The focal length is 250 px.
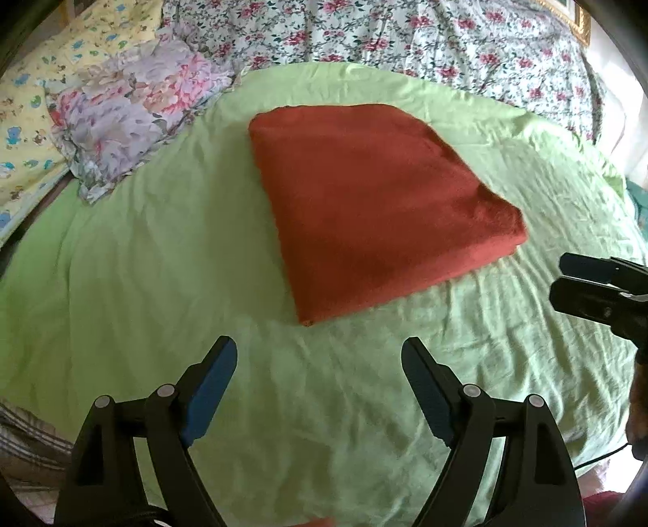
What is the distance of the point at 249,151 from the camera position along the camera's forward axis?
0.330 meters

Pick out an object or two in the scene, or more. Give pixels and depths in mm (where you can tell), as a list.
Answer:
- pastel floral pillow [134, 109]: 277 mm
- wrinkled green sheet [170, 251]: 245 mm
- rose-print quilt [405, 36]

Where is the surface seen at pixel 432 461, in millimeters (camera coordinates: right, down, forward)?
(84, 144, 133)

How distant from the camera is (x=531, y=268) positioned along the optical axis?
22.3cm

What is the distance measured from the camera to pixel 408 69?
0.430 metres

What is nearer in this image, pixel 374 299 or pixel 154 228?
pixel 374 299

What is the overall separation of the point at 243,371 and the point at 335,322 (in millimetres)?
84

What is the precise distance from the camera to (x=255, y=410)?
0.528 feet

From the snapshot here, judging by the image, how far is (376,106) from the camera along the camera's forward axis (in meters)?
0.329

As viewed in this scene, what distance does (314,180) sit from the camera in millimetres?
242

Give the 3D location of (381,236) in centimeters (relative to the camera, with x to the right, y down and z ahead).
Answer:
(5.2, -2.9, 20.9)

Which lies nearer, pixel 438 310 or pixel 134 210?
pixel 438 310

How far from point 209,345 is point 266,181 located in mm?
189

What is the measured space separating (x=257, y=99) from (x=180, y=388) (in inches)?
20.79

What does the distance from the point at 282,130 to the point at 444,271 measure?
274mm

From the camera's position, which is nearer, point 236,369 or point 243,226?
point 236,369

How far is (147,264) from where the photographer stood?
0.237 meters

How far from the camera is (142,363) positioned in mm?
176
